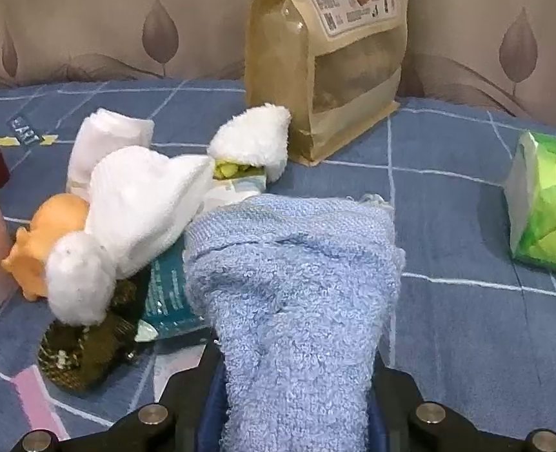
Give me the range from the camera to the surface at 140,136. Round it.
Answer:
26 centimeters.
What distance is the surface at 359,309 from the camera at? Round it.
Answer:
10 centimeters.
How far does the surface at 415,24 lie from the point of view of this shot? Round it.
Answer:
39 centimeters.
Which is the closer of the two, the surface at 242,393 or the surface at 383,222?
Answer:
The surface at 242,393.
